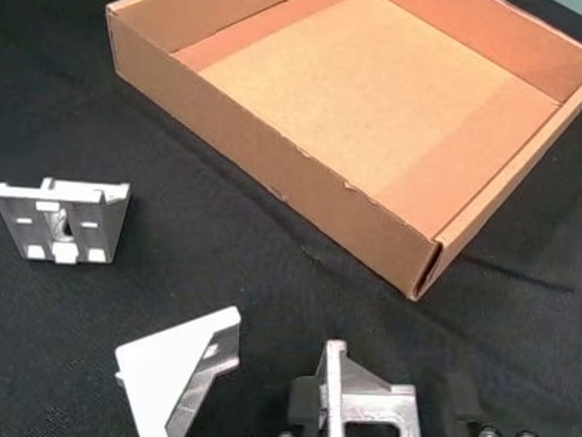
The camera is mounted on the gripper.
the spot at (70,367) distance from viewpoint ... 20.6 centimetres
nearer item, the spot at (522,33) vs the spot at (217,365) ... the spot at (217,365)
viewer distance to the spot at (420,151) ... 29.7 centimetres
the spot at (192,4) → the spot at (420,151) length ... 14.9 centimetres
the spot at (17,335) observed depth ... 21.1 centimetres
the spot at (121,47) depth (from camera) ... 28.8 centimetres
depth of the spot at (192,4) ... 31.2 centimetres
3D dist the spot at (17,335) to the spot at (70,367) ... 2.4 centimetres
